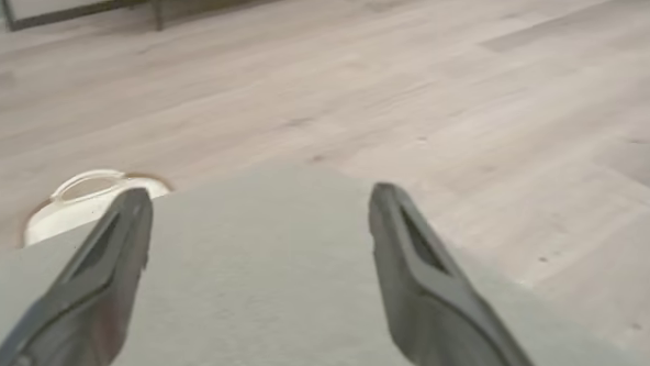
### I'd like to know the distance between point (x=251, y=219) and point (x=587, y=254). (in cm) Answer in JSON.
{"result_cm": 71.3}

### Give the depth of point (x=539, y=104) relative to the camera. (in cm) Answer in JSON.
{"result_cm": 138.9}

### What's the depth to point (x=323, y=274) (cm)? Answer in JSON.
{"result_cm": 38.9}

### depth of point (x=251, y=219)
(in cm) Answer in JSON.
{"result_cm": 44.5}

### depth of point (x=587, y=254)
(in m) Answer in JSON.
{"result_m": 0.956}

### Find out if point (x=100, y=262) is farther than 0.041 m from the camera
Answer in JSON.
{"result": true}

